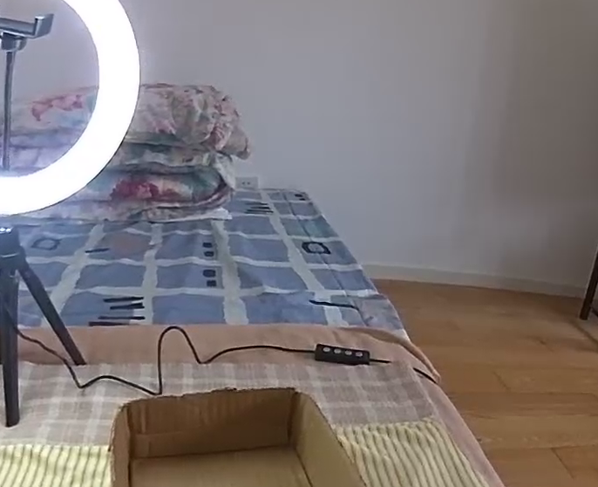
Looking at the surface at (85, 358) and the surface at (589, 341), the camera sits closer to the surface at (85, 358).
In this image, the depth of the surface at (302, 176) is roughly 1795 millimeters.
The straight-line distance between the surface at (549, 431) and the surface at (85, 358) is 1034 millimeters.
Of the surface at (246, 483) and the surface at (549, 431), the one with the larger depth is the surface at (549, 431).
